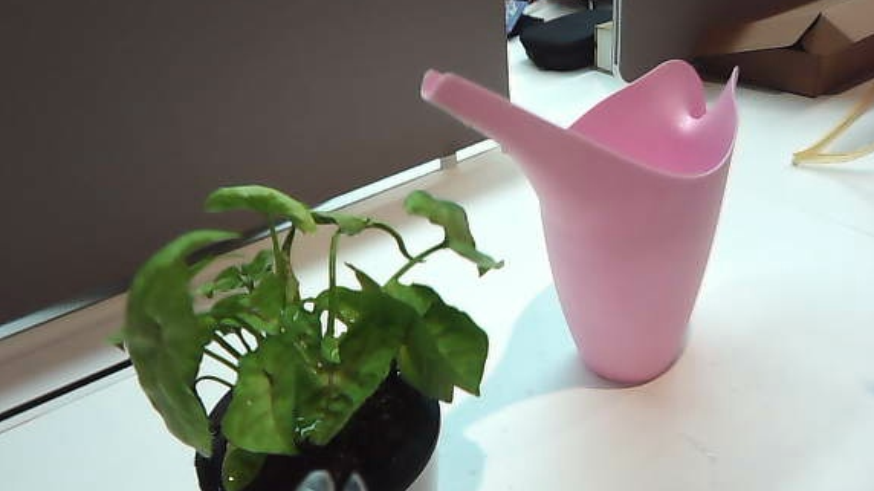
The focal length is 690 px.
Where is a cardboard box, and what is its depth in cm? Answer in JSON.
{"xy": [812, 49], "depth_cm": 95.6}
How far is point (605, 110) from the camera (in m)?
0.546
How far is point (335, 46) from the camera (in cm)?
77.7
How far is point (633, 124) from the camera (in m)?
0.549
